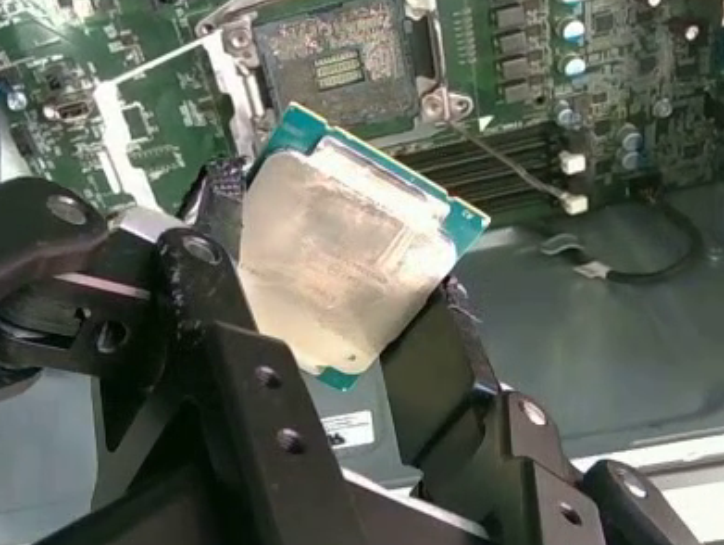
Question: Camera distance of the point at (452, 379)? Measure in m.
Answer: That's 0.133 meters.

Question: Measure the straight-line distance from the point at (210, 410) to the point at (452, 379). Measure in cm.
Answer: Straight line: 6.2 centimeters.

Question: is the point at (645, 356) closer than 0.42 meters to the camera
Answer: yes

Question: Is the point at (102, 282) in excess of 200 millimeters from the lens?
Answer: no

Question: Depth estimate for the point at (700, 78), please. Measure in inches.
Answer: Looks like 12.6 inches.

